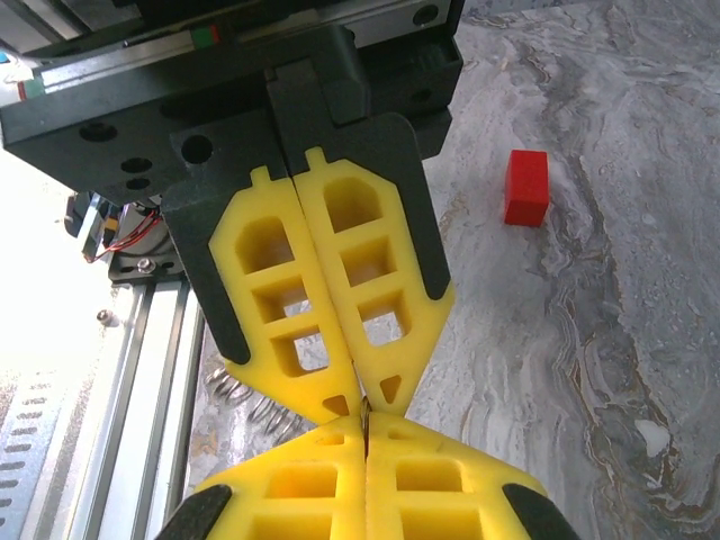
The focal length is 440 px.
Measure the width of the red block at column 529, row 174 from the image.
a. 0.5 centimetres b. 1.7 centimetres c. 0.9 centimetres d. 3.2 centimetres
d.
